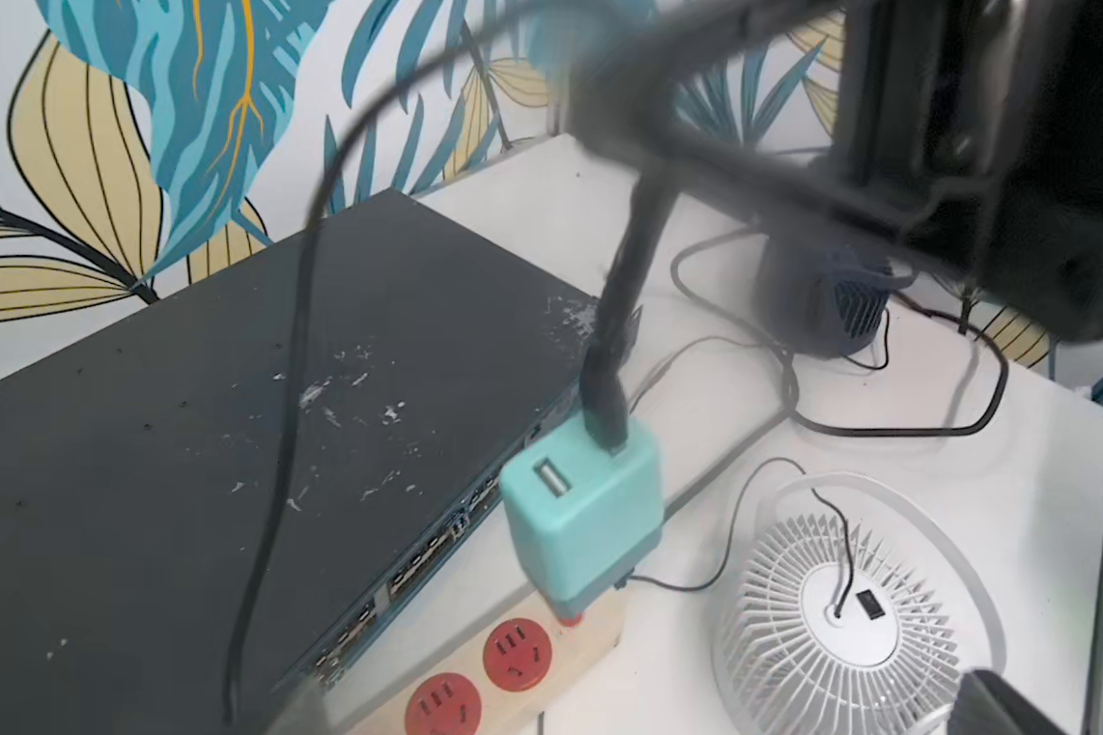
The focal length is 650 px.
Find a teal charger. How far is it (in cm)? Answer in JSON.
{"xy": [582, 495], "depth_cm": 15.8}
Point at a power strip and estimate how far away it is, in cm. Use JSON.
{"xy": [486, 685], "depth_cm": 34.3}
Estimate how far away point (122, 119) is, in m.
0.481
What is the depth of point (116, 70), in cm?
46.5
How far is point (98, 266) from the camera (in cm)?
50.8
